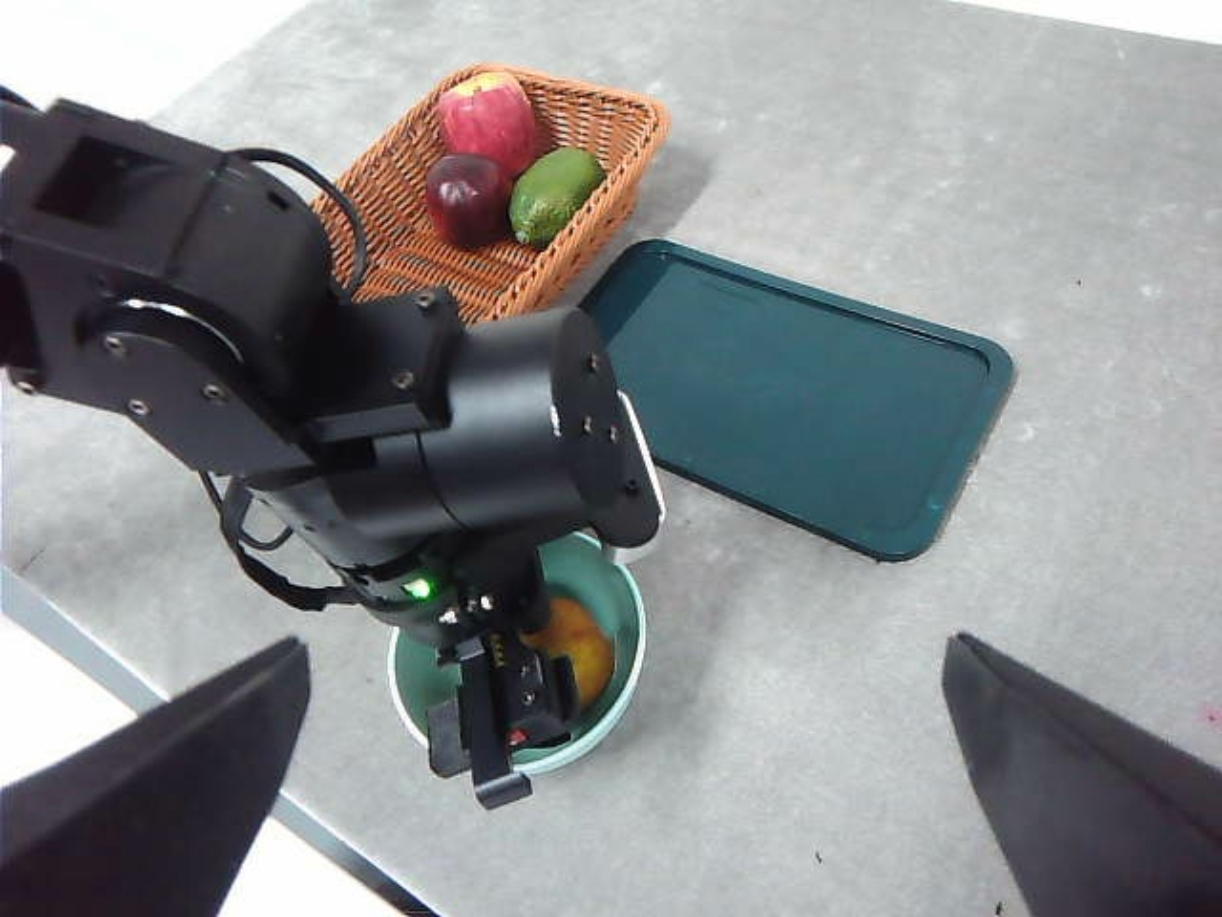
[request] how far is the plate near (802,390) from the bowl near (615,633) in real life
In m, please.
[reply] approximately 0.198 m
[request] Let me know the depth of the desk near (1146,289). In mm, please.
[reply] approximately 532 mm
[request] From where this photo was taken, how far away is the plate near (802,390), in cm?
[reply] approximately 51.9 cm
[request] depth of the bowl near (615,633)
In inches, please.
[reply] approximately 16.3 in
